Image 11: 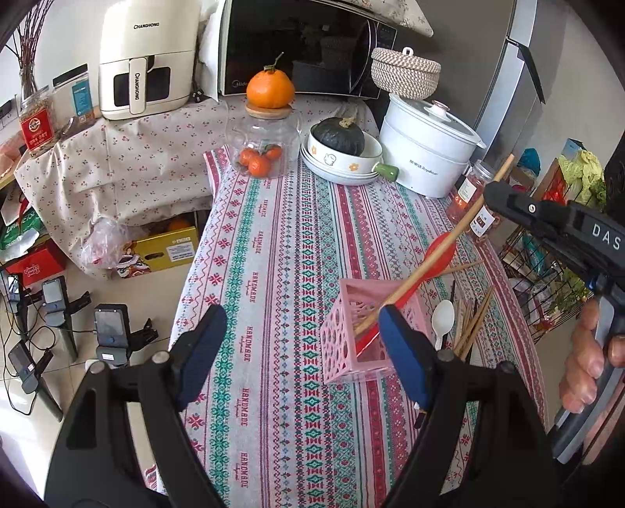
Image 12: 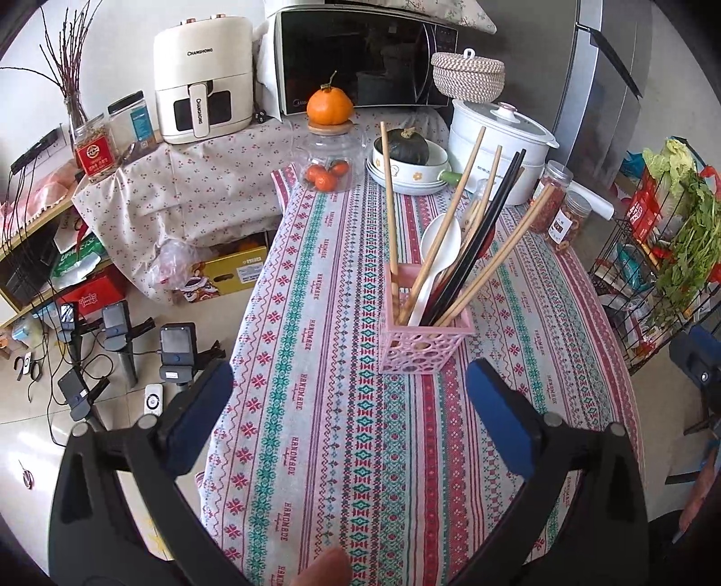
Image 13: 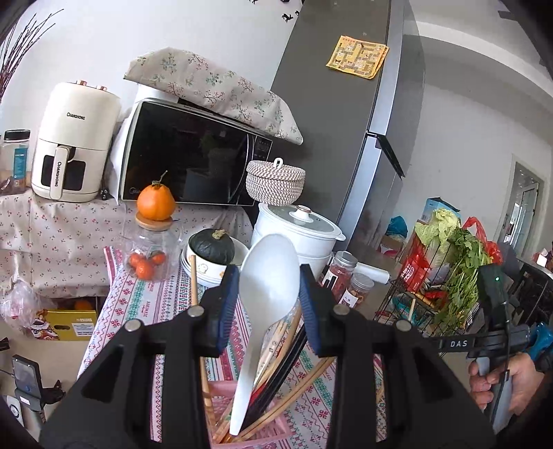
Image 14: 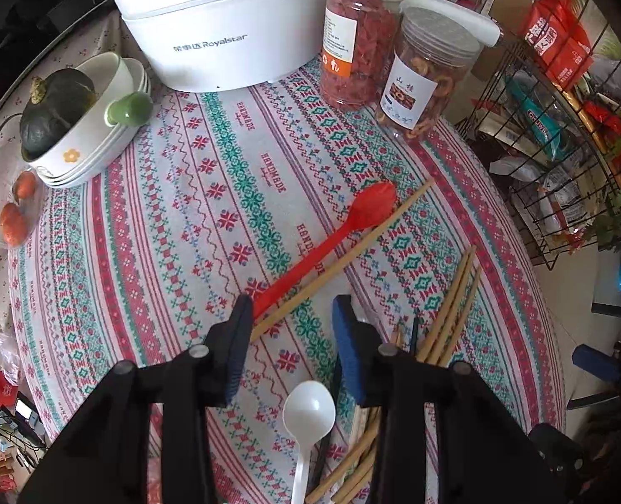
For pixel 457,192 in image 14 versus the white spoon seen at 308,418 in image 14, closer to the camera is the white spoon seen at 308,418 in image 14.
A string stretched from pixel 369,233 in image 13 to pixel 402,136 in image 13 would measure 496 millimetres.
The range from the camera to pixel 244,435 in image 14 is 154 millimetres.
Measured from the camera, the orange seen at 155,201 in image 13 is 365 millimetres away.
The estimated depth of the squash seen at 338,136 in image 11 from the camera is 399 millimetres.
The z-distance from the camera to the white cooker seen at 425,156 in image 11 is 411 millimetres.
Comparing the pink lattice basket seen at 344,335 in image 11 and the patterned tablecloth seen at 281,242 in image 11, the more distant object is the patterned tablecloth.
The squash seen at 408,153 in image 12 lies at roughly 457 millimetres from the camera.
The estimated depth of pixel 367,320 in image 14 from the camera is 180 millimetres.
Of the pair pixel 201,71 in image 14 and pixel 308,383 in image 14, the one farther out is pixel 201,71 in image 14.
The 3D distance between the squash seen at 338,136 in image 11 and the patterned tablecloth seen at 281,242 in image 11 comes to 222 millimetres.
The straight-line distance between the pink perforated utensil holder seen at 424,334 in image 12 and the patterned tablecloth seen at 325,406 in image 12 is 132 millimetres.
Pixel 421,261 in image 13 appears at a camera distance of 474 millimetres.
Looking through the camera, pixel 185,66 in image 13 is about 375 millimetres away.
